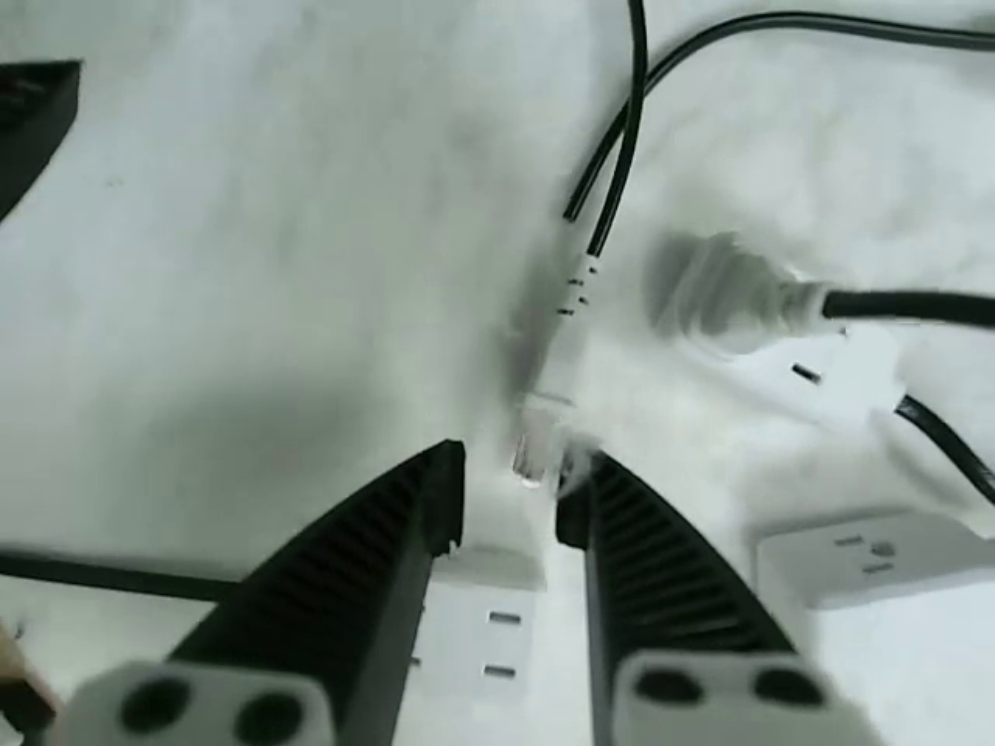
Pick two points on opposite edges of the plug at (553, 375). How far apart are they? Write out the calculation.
Physical span ≈ 5.2 cm
Edges: (534, 487), (572, 271)
Span in pixels = √((572 − 534)² + (487 − 271)²) = 219 px
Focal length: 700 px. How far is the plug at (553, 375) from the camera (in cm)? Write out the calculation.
Depth = focal length × physical span ÷ span in pixels = 700 × 5.2 ÷ 219 = 16.6 cm
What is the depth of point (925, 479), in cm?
17.1
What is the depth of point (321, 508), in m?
0.169
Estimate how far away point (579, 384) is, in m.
0.169
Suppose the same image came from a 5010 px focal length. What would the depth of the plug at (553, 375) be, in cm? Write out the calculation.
Depth = focal length × physical span ÷ span in pixels = 5010 × 5.2 ÷ 219 = 119.0 cm
